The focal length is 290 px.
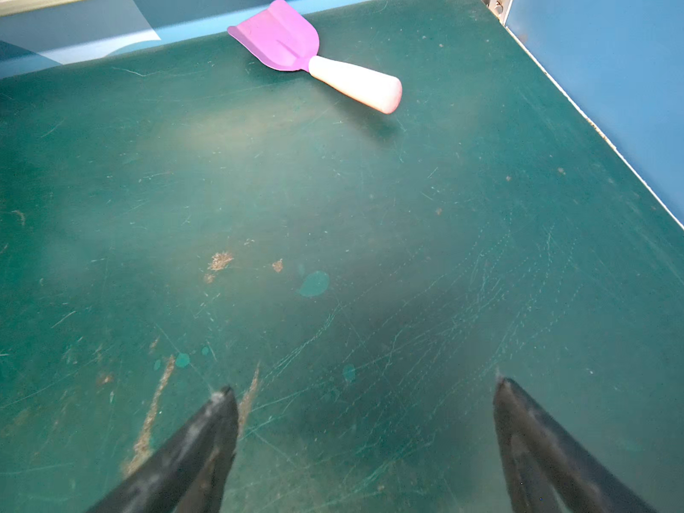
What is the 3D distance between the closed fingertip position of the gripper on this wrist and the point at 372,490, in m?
0.072

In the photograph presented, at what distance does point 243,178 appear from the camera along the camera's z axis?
0.754 ft

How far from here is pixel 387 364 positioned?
16.1cm

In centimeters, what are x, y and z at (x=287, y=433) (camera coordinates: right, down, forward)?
(-2.7, 8.4, 15.4)

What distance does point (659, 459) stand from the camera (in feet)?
0.423

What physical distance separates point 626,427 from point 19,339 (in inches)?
13.46

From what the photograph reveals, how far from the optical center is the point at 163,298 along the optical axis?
19.4 centimetres

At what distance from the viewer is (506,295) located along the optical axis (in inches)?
6.57

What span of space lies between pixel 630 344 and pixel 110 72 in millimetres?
496

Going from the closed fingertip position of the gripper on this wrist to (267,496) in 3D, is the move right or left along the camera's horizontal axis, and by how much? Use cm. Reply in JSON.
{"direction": "left", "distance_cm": 3.9}

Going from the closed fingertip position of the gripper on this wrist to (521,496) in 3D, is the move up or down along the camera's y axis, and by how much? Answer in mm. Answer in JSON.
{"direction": "down", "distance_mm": 19}

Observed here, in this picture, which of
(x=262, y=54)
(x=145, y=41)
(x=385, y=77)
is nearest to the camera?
(x=385, y=77)

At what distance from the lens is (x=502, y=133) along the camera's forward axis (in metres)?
0.219

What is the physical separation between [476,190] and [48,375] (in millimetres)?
289

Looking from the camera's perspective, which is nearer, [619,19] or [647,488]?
[647,488]

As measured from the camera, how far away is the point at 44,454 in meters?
0.165

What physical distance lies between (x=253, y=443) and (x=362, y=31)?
358 mm

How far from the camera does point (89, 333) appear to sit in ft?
0.624

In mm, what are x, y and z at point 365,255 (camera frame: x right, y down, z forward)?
(16, -1, 189)

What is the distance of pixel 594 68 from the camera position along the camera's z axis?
25.8cm

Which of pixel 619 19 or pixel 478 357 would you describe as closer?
pixel 478 357

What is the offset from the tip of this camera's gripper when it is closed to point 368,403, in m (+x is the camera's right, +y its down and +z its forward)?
(0.010, 0.028, 0.057)

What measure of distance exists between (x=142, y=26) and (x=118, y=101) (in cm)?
10.3

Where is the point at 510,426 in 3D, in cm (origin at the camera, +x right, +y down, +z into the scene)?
(5.1, 4.7, 8.6)

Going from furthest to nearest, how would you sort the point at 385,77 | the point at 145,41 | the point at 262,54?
the point at 145,41
the point at 262,54
the point at 385,77

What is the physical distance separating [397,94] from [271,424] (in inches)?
8.78

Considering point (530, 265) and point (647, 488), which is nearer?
point (647, 488)
